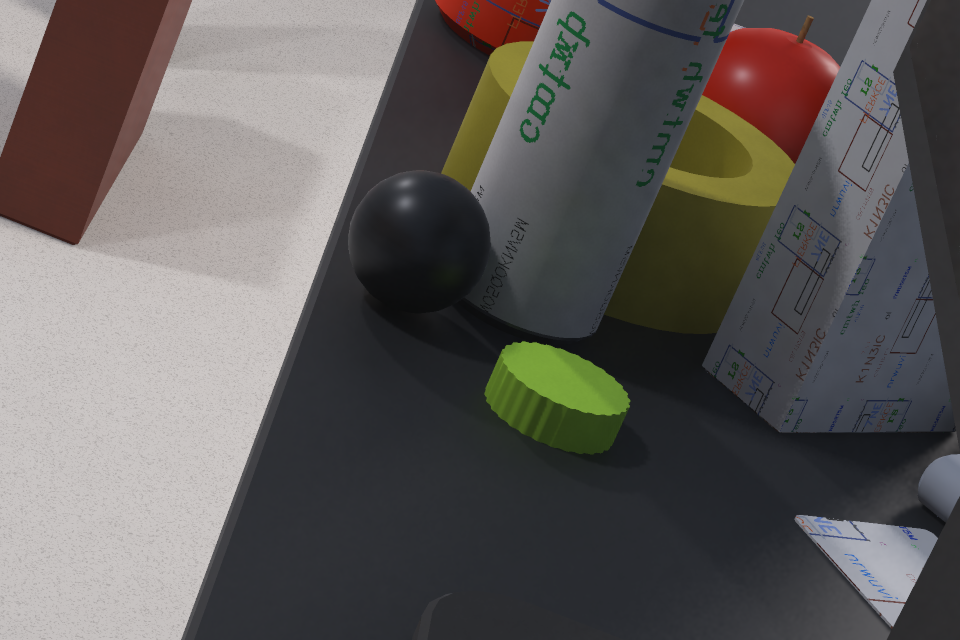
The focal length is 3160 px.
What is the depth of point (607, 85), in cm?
93.2
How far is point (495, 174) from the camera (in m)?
0.96
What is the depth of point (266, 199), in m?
2.91
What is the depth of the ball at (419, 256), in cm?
93.5
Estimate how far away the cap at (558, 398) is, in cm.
92.3
